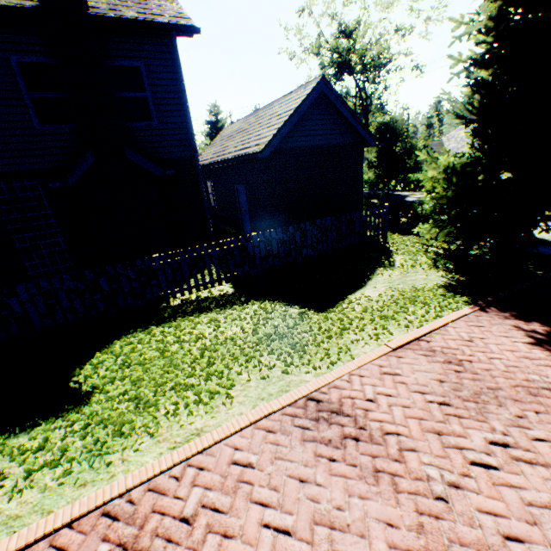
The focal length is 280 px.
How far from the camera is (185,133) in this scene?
8.95 metres

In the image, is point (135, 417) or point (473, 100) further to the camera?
point (473, 100)

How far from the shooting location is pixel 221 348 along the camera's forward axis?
5207mm

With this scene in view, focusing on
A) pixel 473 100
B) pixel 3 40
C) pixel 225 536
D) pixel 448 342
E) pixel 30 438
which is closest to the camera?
pixel 225 536

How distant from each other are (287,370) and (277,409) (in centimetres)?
76

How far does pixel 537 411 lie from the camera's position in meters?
3.64

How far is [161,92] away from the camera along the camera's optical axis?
8352 mm

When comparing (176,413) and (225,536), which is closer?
(225,536)

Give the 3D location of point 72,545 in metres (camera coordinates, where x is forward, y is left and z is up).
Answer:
(2.60, 1.91, -2.54)

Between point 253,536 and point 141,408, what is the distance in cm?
238

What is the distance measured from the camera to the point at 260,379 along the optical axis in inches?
174

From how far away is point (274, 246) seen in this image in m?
8.23

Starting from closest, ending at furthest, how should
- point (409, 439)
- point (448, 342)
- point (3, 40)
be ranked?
point (409, 439) → point (448, 342) → point (3, 40)

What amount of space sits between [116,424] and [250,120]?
14.8 metres

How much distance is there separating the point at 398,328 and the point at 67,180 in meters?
9.05

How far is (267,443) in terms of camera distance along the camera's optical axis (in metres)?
3.43

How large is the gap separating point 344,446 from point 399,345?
240cm

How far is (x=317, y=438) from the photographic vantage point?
3.45 m

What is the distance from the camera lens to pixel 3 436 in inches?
146

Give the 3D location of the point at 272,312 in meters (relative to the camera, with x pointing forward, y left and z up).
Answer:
(6.61, 0.07, -0.88)

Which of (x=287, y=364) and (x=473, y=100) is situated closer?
(x=287, y=364)

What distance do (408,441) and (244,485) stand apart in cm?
200

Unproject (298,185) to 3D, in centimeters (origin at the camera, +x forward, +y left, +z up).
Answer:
(1142, -95, 373)
